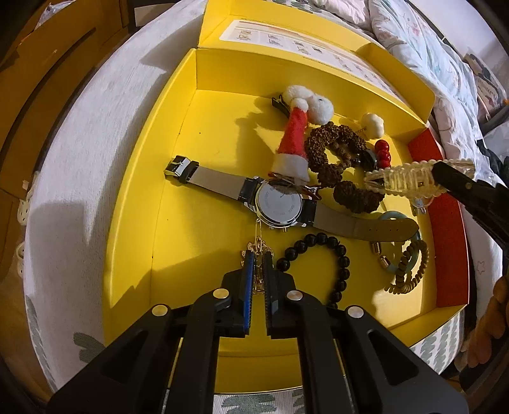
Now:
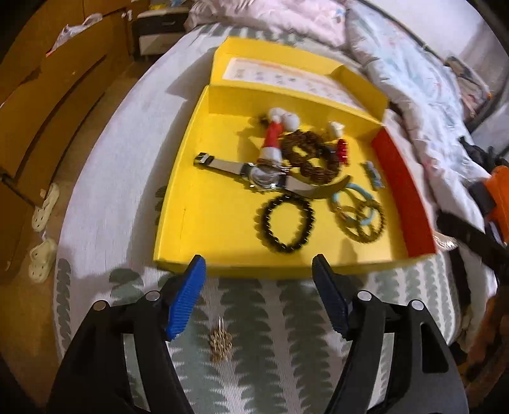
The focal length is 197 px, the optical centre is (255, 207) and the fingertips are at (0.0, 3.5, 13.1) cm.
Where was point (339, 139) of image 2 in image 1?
[379, 139]
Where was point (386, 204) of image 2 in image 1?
[424, 235]
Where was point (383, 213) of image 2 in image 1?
[426, 255]
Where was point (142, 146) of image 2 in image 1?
[95, 145]
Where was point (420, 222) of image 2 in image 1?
[458, 263]
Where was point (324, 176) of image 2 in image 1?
[369, 205]
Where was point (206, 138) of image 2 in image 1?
[188, 130]
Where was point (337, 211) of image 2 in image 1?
[377, 256]
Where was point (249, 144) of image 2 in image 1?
[255, 139]
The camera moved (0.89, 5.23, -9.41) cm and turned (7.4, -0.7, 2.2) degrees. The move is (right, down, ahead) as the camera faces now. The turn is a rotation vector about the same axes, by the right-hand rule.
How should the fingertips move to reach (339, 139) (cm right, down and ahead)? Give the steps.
Same point in image 1: (379, 139)
Lens distortion: too large to triangulate
Depth by eye ≈ 29.1 cm
Right of the camera ≈ 13.9 cm
Down from the camera ≈ -11.3 cm
From the fingertips = (right, down, depth) − fingertips = (13.9, -11.3, 29.1) − (0.0, 3.5, 13.1) = (13.9, -14.8, 16.0) cm
Between the fingers? no
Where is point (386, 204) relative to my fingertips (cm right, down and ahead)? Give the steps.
Same point in image 1: (424, 235)
Lens distortion: too large to triangulate
Depth by eye ≈ 26.4 cm
Right of the camera ≈ 21.0 cm
Down from the camera ≈ -0.4 cm
From the fingertips = (right, down, depth) − fingertips = (21.0, -0.4, 26.4) − (0.0, 3.5, 13.1) = (21.0, -3.9, 13.3) cm
Between the fingers? no
